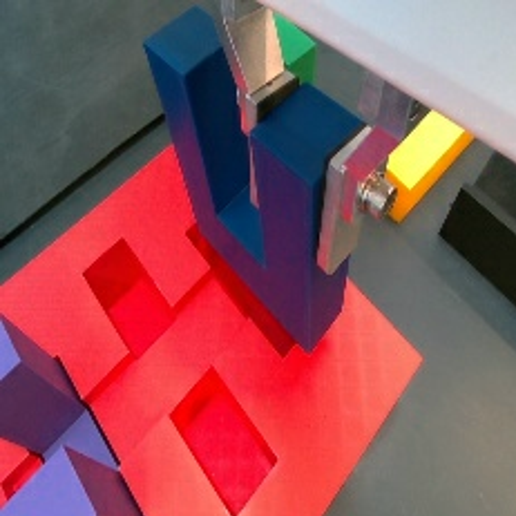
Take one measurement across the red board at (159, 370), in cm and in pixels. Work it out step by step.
Actual size ≈ 23.6 cm
Endpoints: (25, 271), (332, 498)
Size in the image = √((332 - 25)² + (498 - 271)²) = 382 px
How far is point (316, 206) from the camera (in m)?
0.122
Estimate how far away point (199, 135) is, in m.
0.164
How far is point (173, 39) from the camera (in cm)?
15.5
